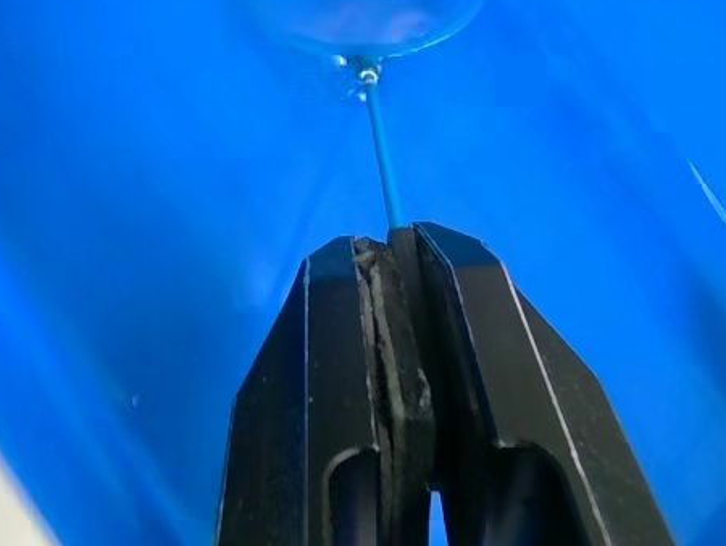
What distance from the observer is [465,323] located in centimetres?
6.7

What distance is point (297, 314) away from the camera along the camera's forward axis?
0.071 metres

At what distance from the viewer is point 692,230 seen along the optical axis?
19.0 centimetres

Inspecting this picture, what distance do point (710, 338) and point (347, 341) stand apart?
0.156 m

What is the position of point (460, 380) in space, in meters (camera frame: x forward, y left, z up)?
(0.065, -0.010, -0.011)

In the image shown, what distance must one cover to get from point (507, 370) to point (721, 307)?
15.3 centimetres

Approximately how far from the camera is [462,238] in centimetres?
8.5

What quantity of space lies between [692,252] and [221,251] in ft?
0.452

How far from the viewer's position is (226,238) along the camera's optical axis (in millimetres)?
142

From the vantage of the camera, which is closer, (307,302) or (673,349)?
(307,302)

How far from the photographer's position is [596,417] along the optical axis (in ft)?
0.205

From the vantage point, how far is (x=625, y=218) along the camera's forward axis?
7.26 inches

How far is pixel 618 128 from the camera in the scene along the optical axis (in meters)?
0.190

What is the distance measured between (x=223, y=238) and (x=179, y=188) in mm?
15

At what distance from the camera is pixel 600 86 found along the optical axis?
189 millimetres

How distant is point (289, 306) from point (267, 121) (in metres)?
0.090

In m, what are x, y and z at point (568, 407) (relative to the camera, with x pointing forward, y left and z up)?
(0.062, -0.020, -0.013)

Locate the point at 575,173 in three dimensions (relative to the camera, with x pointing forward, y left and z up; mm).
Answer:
(182, -61, 29)

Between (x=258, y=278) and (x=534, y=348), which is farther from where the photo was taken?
(x=258, y=278)

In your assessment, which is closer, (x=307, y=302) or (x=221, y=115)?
(x=307, y=302)

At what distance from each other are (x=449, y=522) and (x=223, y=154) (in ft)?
0.339
